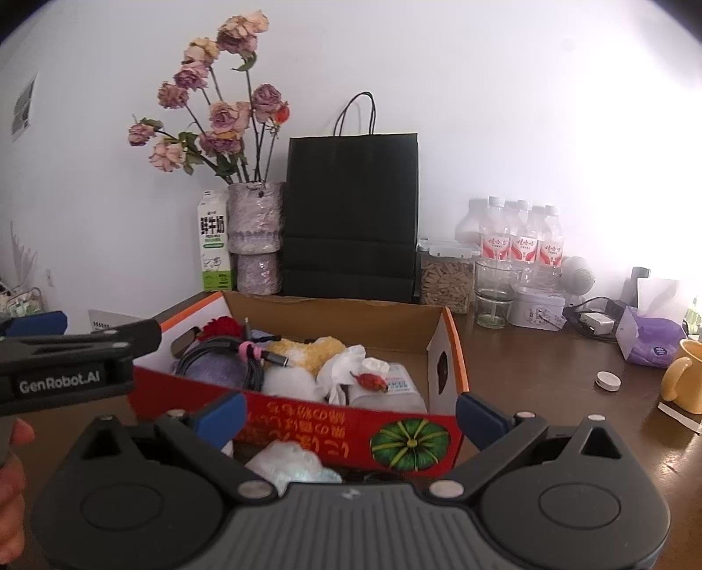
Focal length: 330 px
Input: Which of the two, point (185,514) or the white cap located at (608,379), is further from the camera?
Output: the white cap located at (608,379)
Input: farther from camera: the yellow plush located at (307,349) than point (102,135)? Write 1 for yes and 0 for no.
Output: 0
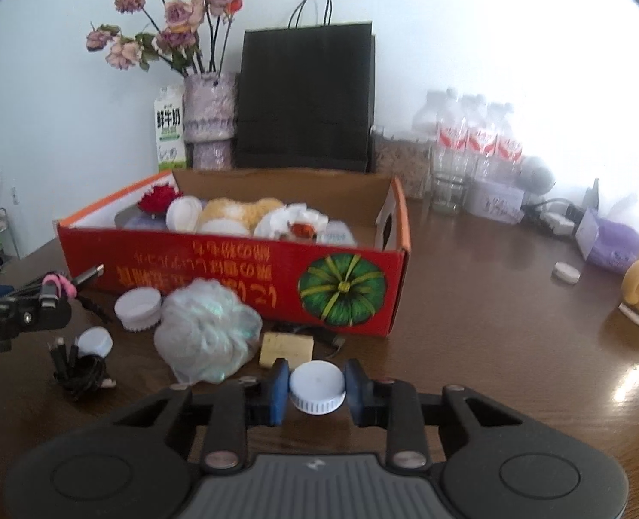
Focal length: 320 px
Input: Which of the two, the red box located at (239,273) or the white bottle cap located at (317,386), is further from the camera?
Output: the red box
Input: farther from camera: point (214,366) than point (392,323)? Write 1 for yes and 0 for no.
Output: 0
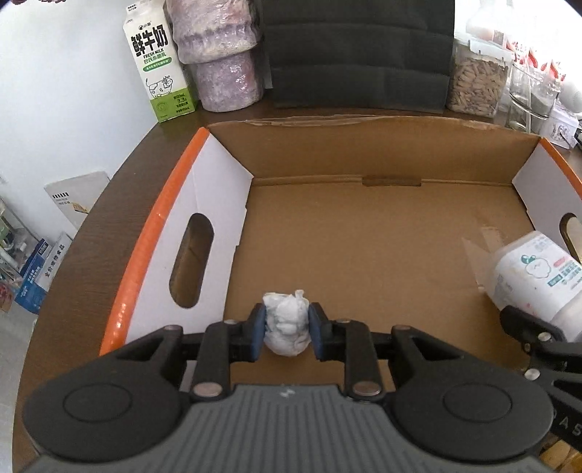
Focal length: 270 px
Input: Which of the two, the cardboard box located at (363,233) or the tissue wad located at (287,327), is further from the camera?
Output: the cardboard box
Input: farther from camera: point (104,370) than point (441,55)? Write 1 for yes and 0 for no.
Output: 0
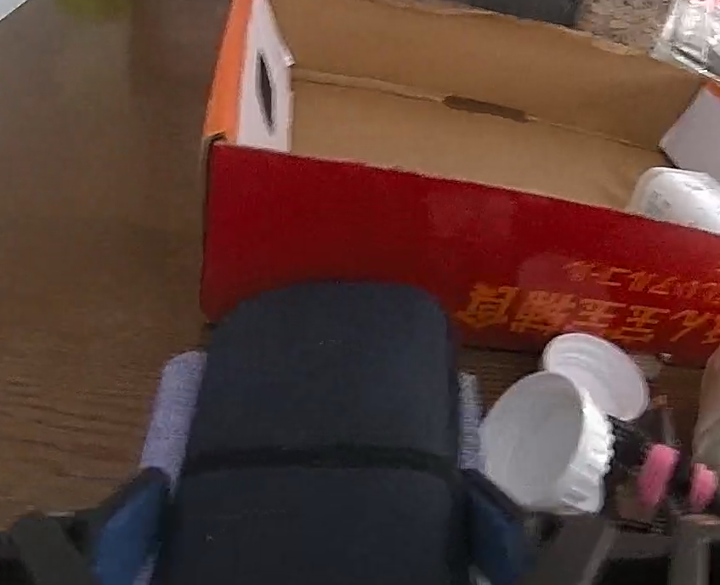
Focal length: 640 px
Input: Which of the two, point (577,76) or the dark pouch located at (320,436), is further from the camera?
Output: point (577,76)
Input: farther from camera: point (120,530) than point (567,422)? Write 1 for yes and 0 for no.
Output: 0
